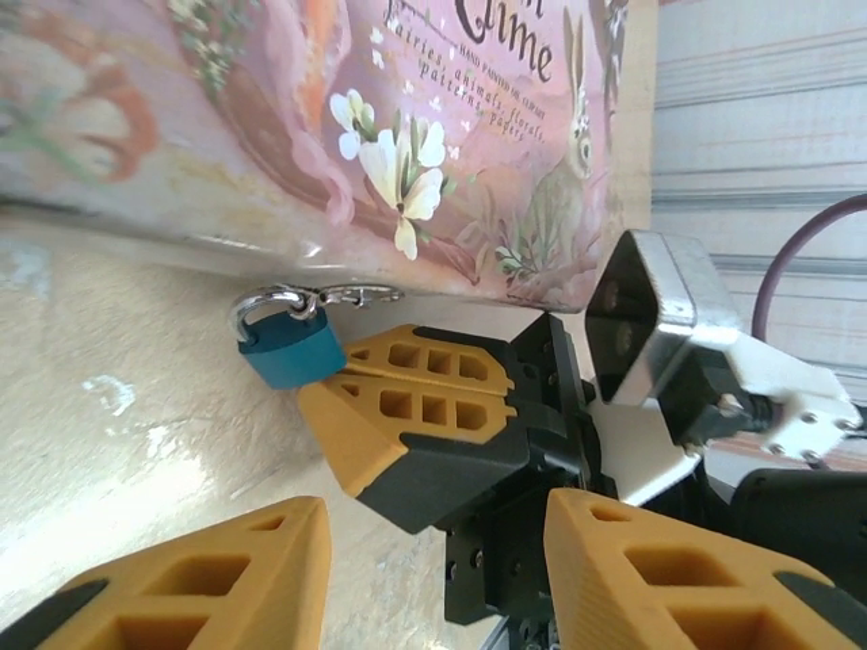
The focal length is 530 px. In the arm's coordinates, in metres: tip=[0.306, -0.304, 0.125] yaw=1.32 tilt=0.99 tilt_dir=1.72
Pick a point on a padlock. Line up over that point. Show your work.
Padlock: at (287, 347)
Spot straight below the gripper: (135, 410)
Offset right in the image ≈ 0.017 m
Offset up in the image ≈ 0.022 m
Image right, in the arm's axes = (cos(yaw), sin(yaw)) = (cos(1.32), sin(1.32)) = (0.248, 0.969)
Image up, in the arm's axes = (-sin(yaw), cos(yaw)) = (-0.969, 0.248)
Move = offset right * image right + offset up * image up = 0.017 * (0.248, 0.969) + 0.022 * (-0.969, 0.248) = (-0.017, 0.022) m
Target = tip + move = (0.306, -0.304) + (-0.017, 0.022) = (0.289, -0.282) m
Distance to move = sqrt((-0.017)^2 + 0.022^2) = 0.028 m
Lined up already (within 0.02 m)? 0.028 >= 0.02, so no
